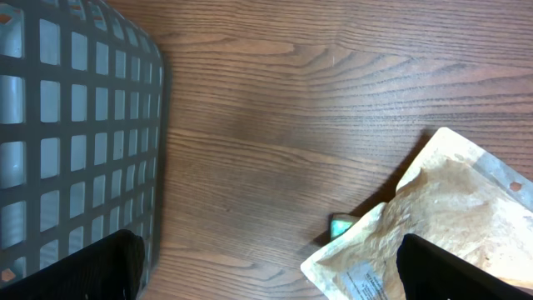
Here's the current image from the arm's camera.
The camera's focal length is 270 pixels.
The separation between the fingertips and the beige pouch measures 21.9 centimeters.
